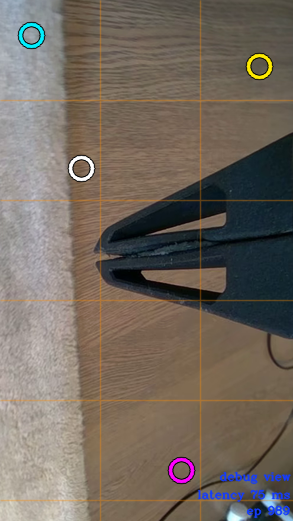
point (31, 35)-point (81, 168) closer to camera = point (31, 35)
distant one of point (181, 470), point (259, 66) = point (181, 470)
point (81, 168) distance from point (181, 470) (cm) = 56.6
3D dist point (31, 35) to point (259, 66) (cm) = 27.7
